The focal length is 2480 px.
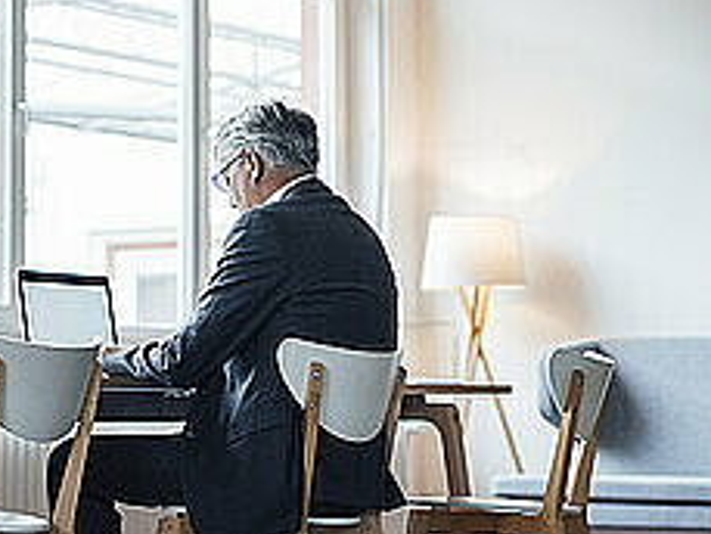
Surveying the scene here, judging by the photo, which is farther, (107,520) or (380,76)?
(380,76)

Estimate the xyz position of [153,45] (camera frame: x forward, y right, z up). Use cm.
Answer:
(994, -81, 89)

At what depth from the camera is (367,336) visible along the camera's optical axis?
5453mm

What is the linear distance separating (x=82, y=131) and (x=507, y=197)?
2.21 metres

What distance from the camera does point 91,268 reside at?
31.6 feet

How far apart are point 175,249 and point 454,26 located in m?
1.89

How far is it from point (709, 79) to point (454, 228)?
124 centimetres

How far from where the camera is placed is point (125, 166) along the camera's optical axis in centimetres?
978

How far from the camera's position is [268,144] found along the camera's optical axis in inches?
220

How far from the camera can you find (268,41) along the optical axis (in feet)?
35.0

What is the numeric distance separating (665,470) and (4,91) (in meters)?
3.04

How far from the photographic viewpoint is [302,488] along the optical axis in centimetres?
520

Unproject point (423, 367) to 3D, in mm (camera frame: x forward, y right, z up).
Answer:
(10962, 301, -445)

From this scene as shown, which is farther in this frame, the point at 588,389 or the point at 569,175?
the point at 569,175

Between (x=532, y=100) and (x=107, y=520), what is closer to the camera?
(x=107, y=520)

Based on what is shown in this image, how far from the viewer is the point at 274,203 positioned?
5452mm

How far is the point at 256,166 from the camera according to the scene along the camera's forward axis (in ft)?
18.4

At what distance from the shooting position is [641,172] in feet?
34.9

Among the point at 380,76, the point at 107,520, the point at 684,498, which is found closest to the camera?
the point at 107,520

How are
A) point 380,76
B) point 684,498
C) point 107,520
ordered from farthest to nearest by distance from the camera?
point 380,76
point 684,498
point 107,520

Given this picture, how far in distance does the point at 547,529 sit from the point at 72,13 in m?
4.28

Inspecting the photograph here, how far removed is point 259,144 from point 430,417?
1311 mm

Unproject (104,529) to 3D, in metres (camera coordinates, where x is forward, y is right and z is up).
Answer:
(5.42, -0.55, -0.57)
